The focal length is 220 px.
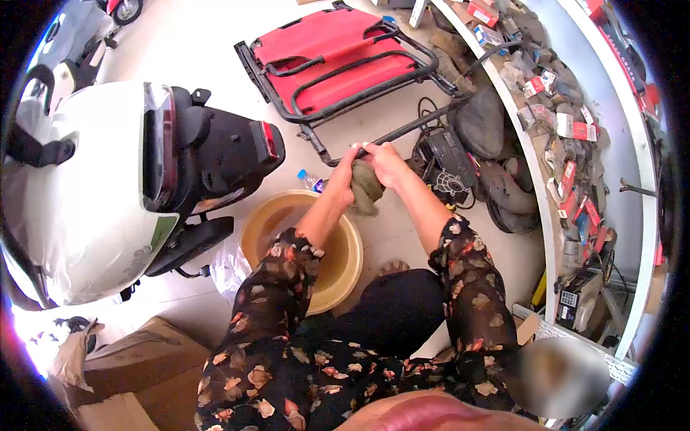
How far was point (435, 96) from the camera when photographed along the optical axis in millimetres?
757

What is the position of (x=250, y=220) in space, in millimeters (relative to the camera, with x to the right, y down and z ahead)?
(-266, 38, 640)

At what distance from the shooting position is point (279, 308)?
1.038 ft

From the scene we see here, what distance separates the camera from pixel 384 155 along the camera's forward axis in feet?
1.33

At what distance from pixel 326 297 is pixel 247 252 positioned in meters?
0.28

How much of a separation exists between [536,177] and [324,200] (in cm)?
65.0

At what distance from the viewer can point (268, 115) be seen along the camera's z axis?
74.1 centimetres

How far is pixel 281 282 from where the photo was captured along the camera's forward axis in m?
0.36

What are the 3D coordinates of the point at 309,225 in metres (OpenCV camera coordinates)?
(-0.053, 0.032, 0.405)

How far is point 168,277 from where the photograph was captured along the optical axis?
0.81 metres

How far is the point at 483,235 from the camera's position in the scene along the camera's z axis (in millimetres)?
838

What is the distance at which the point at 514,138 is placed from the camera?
25.16 inches

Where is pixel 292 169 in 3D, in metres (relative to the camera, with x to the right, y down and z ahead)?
(-0.160, -0.135, 0.756)

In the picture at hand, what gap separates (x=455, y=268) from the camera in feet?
0.92
